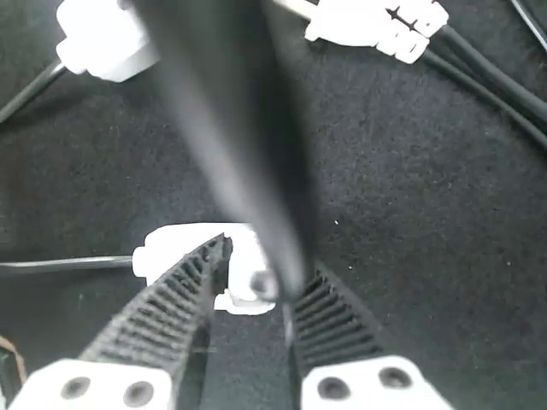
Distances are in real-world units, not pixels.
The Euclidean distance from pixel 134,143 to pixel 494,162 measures 13 cm.
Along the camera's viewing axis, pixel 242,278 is 12 cm out.
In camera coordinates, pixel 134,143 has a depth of 15 cm.
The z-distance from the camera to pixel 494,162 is 13 cm.
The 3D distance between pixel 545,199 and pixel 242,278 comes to 10 cm.
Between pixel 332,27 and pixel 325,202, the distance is 6 cm.
